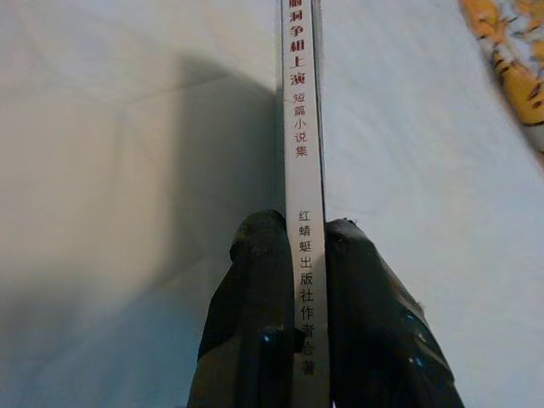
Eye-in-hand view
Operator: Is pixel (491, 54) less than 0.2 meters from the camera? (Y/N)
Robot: N
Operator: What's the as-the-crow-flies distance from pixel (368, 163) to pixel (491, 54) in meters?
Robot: 0.424 meters
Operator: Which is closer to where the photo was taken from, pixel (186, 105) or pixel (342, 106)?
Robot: Pixel (186, 105)
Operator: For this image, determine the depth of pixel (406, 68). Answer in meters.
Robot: 0.387 meters
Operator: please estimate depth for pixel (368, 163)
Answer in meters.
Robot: 0.287 meters
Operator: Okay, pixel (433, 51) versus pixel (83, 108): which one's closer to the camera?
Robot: Pixel (83, 108)
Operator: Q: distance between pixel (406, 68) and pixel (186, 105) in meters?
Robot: 0.286 meters
